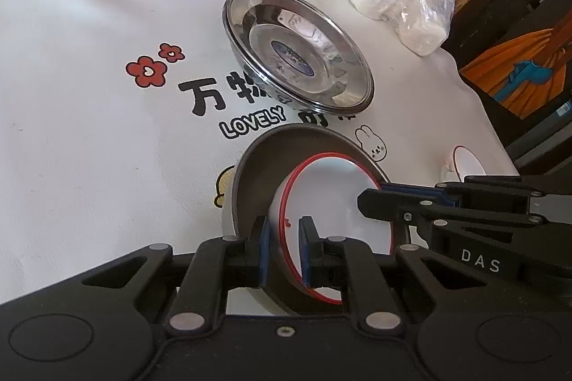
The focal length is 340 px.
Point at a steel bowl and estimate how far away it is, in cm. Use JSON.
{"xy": [288, 45], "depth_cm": 33.1}
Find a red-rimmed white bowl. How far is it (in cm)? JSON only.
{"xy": [322, 188], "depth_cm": 18.5}
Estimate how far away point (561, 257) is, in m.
0.093
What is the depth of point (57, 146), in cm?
16.7
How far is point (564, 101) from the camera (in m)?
1.135
